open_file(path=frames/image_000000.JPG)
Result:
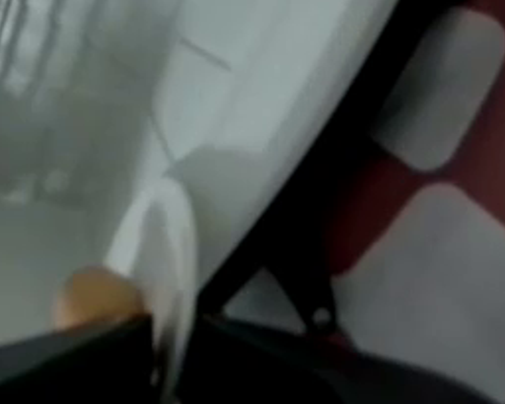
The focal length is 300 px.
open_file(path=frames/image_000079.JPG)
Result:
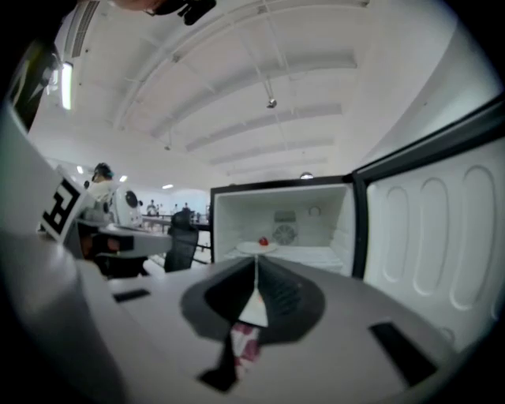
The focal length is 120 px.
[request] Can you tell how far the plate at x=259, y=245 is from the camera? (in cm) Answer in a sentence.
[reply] The camera is separated from the plate at x=259, y=245 by 43.4 centimetres.
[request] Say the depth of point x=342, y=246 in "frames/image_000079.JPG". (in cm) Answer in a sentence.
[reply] Point x=342, y=246 in "frames/image_000079.JPG" has a depth from the camera of 25.5 centimetres.
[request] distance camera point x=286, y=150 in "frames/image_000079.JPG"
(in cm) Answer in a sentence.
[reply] The depth of point x=286, y=150 in "frames/image_000079.JPG" is 374.2 centimetres.
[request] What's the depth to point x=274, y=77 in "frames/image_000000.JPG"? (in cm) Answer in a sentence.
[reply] Looking through the camera, point x=274, y=77 in "frames/image_000000.JPG" is about 12.1 centimetres away.
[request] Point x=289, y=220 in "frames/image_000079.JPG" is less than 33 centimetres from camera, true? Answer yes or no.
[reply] No
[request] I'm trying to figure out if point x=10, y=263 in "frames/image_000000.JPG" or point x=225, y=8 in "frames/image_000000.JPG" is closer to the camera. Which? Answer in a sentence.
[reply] For point x=10, y=263 in "frames/image_000000.JPG" versus point x=225, y=8 in "frames/image_000000.JPG", closer to the camera is point x=225, y=8 in "frames/image_000000.JPG".
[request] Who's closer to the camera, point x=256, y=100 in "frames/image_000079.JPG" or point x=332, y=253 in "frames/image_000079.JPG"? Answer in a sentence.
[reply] Between point x=256, y=100 in "frames/image_000079.JPG" and point x=332, y=253 in "frames/image_000079.JPG", the lens is nearest to point x=332, y=253 in "frames/image_000079.JPG".
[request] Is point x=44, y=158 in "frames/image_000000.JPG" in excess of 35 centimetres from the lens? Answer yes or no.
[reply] No
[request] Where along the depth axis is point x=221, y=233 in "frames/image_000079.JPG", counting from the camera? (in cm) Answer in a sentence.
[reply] Seen from the camera, point x=221, y=233 in "frames/image_000079.JPG" lies at a depth of 36.1 centimetres.
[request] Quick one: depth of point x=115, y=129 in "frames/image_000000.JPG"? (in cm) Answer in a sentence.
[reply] The camera's distance to point x=115, y=129 in "frames/image_000000.JPG" comes out to 26.8 centimetres.
